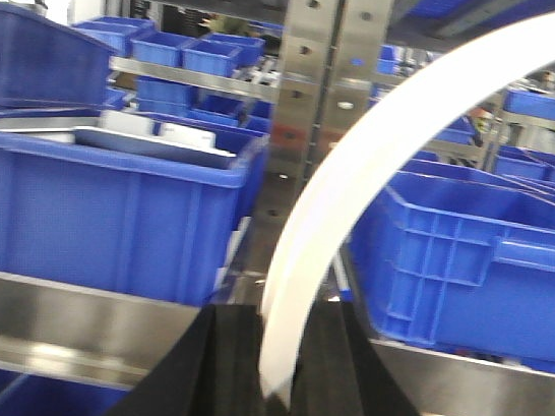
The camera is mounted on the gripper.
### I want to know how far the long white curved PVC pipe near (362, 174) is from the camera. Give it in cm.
Maybe 9 cm.

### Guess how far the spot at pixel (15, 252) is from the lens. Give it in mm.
537 mm from the camera.

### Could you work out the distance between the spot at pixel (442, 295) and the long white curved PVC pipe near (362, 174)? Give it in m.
That's roughly 0.53 m.

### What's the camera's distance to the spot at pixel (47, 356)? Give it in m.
Roughly 0.53 m.

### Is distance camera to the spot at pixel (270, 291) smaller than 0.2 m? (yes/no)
Yes

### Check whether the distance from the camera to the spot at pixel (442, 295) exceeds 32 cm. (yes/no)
Yes

